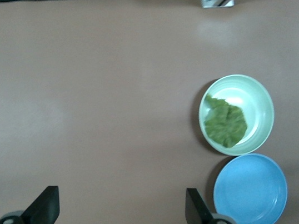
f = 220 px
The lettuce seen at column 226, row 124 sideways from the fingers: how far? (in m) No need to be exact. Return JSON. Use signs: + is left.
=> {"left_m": -0.23}
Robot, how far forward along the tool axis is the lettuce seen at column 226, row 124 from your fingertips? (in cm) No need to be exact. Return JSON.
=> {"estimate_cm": 37}
